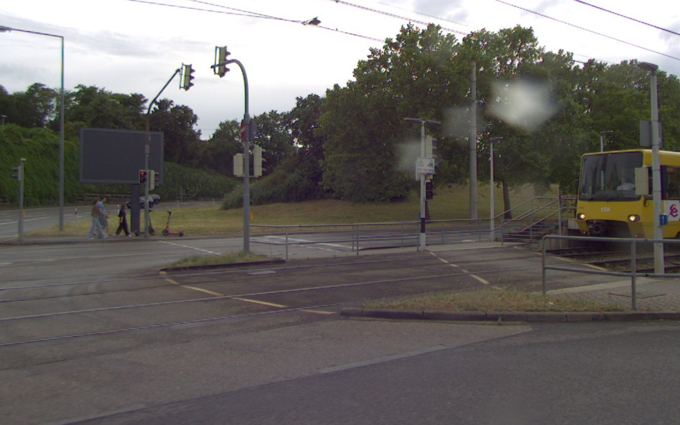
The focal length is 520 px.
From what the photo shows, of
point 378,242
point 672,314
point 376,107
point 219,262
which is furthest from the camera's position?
point 376,107

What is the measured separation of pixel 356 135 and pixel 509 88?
66.3 feet

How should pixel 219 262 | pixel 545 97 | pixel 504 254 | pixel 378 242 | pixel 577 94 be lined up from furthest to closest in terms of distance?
pixel 577 94 → pixel 545 97 → pixel 378 242 → pixel 504 254 → pixel 219 262

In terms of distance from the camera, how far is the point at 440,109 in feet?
131

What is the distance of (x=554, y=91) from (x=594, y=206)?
3026cm

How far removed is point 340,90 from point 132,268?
1270 inches

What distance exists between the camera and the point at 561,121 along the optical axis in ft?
148

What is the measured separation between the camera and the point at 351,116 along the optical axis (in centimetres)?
4834

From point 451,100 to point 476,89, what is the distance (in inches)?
164

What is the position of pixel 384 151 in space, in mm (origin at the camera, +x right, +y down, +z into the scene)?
(3394, -4479, 40052)

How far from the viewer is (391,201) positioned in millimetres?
58110

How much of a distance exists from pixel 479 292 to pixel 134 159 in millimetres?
24182

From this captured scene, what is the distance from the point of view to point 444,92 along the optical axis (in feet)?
128

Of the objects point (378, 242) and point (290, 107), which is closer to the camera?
point (378, 242)

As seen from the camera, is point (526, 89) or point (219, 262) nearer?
point (219, 262)

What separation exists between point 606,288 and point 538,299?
6.68ft

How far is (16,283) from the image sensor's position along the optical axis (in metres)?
9.39

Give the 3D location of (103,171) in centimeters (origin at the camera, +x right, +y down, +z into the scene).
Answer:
(-1234, -208, 2678)

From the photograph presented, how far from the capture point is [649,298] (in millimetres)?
7578

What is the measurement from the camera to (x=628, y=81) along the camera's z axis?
5909 cm

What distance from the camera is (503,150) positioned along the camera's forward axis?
46.6 metres

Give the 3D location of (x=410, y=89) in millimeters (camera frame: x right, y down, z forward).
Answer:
(5202, -8814, 38903)
